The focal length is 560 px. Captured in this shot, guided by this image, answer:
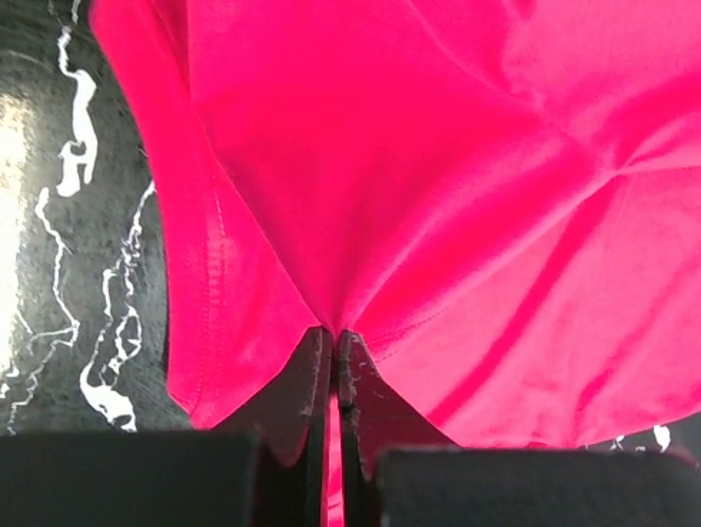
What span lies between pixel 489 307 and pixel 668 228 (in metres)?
0.134

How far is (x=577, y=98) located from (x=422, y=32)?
0.097 meters

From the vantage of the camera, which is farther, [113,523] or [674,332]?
[674,332]

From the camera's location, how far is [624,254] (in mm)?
346

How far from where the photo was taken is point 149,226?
254 mm

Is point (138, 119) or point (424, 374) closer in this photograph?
point (138, 119)

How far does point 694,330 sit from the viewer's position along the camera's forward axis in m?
0.390

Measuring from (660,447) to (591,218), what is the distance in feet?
0.712

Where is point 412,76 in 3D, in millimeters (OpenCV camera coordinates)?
(27, -83, 248)

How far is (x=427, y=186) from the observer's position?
247 millimetres

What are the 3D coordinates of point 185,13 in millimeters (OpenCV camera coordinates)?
(-66, -99, 220)

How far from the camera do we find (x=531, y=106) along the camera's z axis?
0.905 feet

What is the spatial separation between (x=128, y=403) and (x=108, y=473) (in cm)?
26.9

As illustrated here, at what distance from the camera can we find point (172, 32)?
0.730 feet

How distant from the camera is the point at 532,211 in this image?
0.900ft

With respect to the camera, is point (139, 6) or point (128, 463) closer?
point (128, 463)

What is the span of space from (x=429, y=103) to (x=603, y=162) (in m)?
0.110

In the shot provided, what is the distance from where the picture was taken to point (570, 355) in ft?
1.167

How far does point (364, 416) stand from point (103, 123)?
200 millimetres

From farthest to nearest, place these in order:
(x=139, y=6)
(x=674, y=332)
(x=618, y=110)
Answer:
(x=674, y=332)
(x=618, y=110)
(x=139, y=6)

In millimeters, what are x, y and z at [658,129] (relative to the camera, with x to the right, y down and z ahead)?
(167, -72, 302)

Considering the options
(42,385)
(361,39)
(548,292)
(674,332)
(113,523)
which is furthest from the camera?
(674,332)

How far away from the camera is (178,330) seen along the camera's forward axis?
268 millimetres
